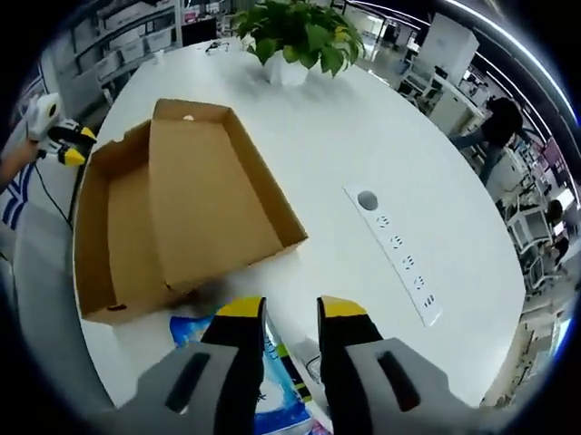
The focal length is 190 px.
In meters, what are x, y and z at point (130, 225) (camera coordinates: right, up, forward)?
(-0.272, -0.019, 0.238)

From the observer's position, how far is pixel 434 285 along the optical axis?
0.251 meters

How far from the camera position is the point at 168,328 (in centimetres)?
18.2

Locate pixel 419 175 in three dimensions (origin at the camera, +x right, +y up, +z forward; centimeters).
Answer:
(30.6, 9.3, 37.4)

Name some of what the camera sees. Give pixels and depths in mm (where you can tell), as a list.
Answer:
- box (172,217): 179 mm
- wipes pack (272,381)
- tabletop (364,127): 427 mm

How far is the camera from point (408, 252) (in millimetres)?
276

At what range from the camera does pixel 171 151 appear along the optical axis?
0.229 metres

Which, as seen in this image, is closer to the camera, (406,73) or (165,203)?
(165,203)

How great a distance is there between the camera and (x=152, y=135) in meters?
0.222

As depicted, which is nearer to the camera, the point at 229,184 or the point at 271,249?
the point at 271,249

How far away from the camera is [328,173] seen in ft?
1.092

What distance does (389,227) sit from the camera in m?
0.295

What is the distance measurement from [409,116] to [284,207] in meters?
0.624

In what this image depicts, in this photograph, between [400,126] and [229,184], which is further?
[400,126]

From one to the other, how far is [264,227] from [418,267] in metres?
0.262

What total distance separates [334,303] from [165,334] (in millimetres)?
239

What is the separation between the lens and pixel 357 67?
0.729 m

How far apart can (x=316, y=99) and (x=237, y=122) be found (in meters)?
0.283
